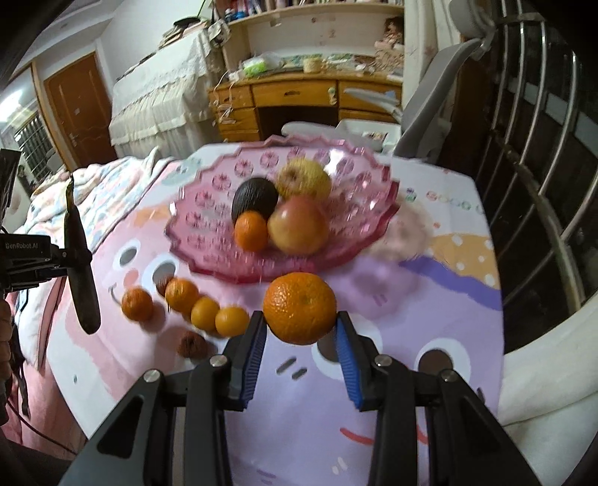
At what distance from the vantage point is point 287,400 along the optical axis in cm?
17.5

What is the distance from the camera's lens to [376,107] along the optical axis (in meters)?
0.873

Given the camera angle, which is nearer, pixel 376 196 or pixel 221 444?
pixel 221 444

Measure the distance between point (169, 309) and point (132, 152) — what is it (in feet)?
7.443

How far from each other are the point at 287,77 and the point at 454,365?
129.0cm

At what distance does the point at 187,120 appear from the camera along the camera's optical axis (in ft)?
3.920

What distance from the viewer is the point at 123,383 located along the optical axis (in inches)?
7.24

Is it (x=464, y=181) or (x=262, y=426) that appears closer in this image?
(x=262, y=426)

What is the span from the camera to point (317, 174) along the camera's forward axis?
267mm

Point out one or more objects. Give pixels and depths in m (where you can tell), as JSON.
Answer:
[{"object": "pink plate", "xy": [209, 258]}, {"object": "yellow pear", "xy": [305, 176], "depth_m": 0.265}, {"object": "cartoon tablecloth", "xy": [430, 299], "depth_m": 0.217}, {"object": "brown shrivelled fruit", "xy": [191, 345], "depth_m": 0.192}, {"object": "avocado", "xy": [254, 200], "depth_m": 0.275}, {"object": "apple", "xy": [299, 226], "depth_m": 0.221}]

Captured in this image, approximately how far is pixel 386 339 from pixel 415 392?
148 mm

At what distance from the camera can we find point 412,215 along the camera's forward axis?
29.6cm

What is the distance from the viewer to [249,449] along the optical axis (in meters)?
0.147

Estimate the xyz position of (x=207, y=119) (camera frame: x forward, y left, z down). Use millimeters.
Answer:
(1282, 643, -957)

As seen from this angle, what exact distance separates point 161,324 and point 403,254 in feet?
1.005

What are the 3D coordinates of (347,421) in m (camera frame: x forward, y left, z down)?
(0.157, -0.041, 0.141)

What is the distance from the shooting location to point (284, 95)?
0.999 m

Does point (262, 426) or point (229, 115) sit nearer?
point (262, 426)
